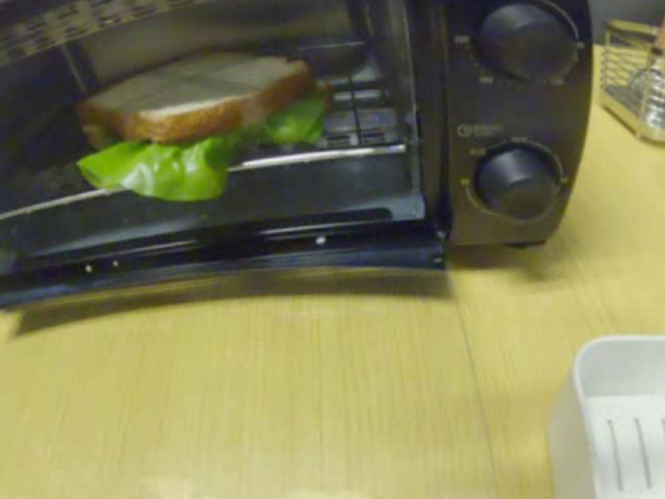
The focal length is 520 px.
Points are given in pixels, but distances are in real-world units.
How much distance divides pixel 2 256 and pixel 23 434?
0.403 ft

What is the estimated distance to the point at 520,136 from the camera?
8.20 inches

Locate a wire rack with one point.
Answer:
(659, 83)

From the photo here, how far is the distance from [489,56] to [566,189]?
0.282 ft

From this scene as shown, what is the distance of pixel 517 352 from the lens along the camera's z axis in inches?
9.18

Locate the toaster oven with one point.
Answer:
(242,99)

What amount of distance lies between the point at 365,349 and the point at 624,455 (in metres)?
0.132

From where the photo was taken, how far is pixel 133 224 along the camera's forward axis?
0.881 feet

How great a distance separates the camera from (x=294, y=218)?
26.1cm

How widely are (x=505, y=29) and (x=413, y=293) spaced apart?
0.159 m

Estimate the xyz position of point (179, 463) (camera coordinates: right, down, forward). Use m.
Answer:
(-0.068, 0.106, 0.206)

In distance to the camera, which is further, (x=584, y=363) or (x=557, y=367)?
(x=557, y=367)

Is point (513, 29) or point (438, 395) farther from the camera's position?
point (438, 395)

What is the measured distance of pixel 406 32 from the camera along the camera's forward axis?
186 mm

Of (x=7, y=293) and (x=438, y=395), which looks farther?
(x=7, y=293)

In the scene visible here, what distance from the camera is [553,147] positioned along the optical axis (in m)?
0.212

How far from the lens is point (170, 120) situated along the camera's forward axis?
0.224 metres

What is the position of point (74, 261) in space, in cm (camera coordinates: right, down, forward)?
(-14.2, 0.1, 26.8)

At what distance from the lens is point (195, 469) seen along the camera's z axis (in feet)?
0.664
